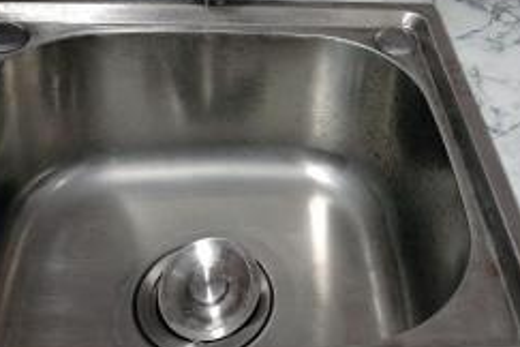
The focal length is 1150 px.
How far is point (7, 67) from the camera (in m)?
0.999
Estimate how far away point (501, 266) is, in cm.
86.3
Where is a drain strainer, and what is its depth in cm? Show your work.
Pixel: (204, 300)
Opposite edges: (138, 315), (268, 283)
Apparent span = √((268 − 138)² + (315 − 283)²) = 134 px
True span ≈ 11.5 cm
Distance = focal length × true span ÷ apparent span = 1150 × 11.5 ÷ 134 = 98.7 cm
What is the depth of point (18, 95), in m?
1.018
